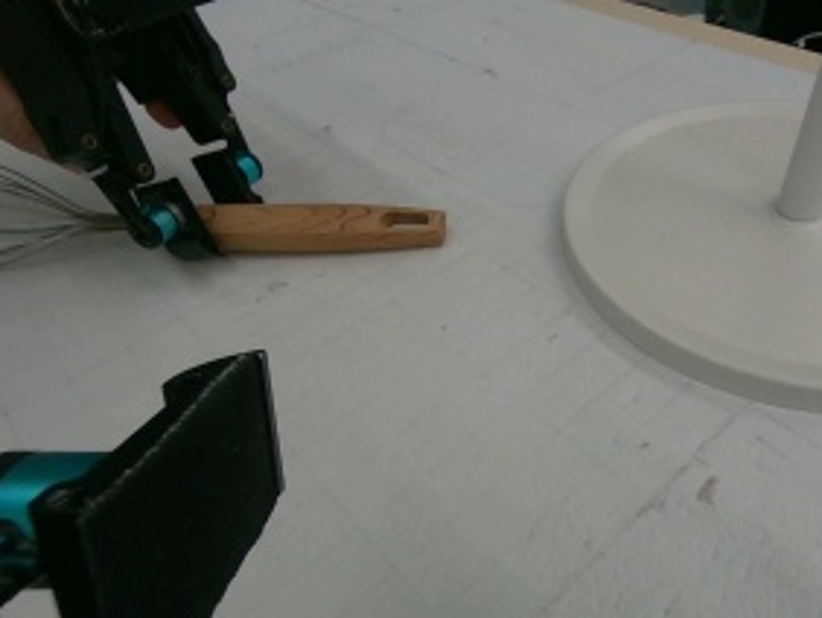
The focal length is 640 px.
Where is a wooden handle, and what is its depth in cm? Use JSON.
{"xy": [252, 225], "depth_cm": 29.0}
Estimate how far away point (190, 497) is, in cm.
7.2
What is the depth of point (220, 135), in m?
0.298
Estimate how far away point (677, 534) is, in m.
0.191
